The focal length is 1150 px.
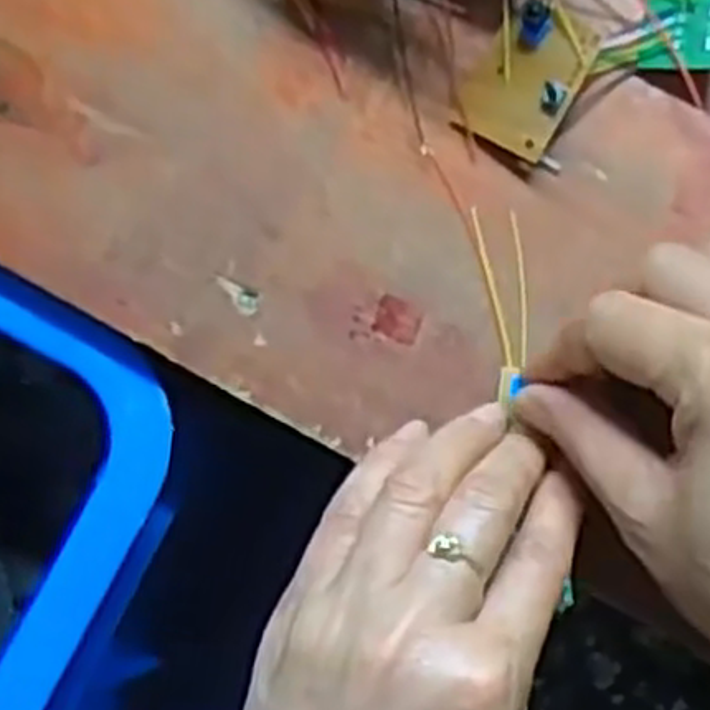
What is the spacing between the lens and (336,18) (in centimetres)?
36.4

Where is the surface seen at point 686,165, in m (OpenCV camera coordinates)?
(0.100, -0.057, 0.344)

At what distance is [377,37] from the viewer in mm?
361

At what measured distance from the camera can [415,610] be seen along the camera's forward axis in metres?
0.271

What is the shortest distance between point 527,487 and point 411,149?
113 millimetres

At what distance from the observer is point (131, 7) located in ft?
1.245

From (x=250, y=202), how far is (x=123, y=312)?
0.051 metres

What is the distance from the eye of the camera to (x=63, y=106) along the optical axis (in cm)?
37.7

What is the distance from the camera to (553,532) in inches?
11.88

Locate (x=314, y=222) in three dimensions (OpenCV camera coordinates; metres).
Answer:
(-0.011, -0.039, 0.357)

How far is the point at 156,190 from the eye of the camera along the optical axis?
0.369m

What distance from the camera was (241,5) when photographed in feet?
1.223

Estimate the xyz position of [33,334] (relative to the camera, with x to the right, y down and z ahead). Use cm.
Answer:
(-9.8, -0.5, 37.8)

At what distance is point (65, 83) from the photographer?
1.243ft

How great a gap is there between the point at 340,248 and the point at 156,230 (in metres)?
0.057

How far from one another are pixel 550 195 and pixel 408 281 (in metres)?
0.050

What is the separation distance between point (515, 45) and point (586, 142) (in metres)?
0.036

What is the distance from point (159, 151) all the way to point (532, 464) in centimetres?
15.2
